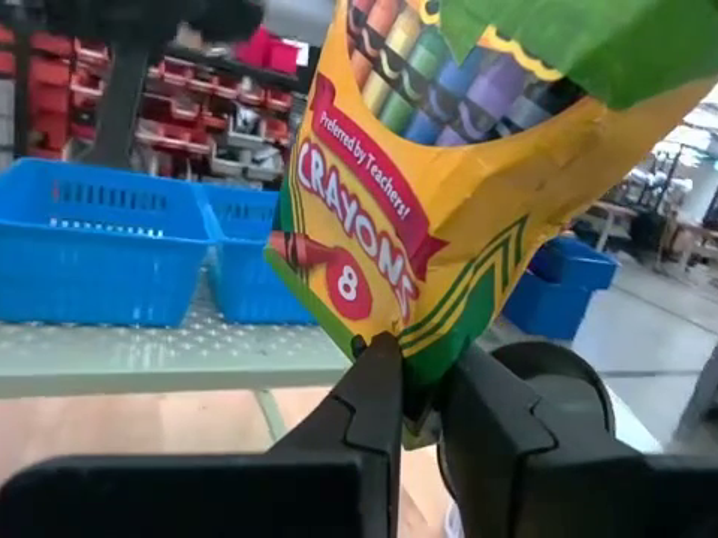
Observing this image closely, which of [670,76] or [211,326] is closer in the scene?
[670,76]

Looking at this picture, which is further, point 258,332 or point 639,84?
point 258,332

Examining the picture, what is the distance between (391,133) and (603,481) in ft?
0.228

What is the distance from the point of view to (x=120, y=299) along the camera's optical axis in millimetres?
256

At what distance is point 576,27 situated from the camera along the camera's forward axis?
65 millimetres

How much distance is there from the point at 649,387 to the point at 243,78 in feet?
9.073

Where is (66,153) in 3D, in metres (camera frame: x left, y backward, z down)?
(1.271, -2.111, -0.504)

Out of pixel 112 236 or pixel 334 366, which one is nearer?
pixel 112 236

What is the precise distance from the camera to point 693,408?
7.777 feet

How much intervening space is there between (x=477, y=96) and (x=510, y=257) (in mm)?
28

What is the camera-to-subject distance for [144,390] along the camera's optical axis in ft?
0.764

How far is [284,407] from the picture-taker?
19.37 inches

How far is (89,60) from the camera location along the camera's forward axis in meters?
1.959

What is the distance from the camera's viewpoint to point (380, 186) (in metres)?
0.095

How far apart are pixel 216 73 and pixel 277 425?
1952 mm

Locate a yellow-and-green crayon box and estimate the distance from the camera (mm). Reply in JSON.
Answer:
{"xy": [443, 195], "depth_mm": 81}

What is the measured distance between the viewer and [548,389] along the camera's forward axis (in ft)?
1.042

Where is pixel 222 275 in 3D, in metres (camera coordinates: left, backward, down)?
(0.080, -0.283, 0.004)
